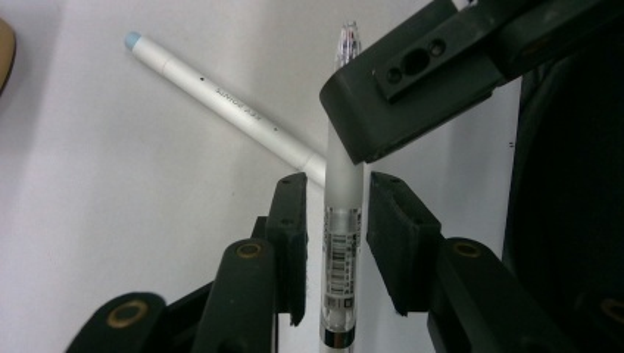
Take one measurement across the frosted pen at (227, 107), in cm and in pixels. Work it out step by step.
Actual size ≈ 1.2 cm
Edge pixels: (221, 117), (234, 97)
Size in the image = √((234 - 221)² + (117 - 97)²) = 24 px
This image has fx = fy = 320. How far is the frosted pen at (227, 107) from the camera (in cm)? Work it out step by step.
Distance = focal length × actual size / size in the image = 320 × 1.2 / 24 = 16.0 cm
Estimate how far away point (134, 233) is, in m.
0.170
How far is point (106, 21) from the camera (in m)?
0.182
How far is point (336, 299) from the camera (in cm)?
8.1
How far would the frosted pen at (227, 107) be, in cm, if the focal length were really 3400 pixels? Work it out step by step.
Distance = focal length × actual size / size in the image = 3400 × 1.2 / 24 = 170.0 cm
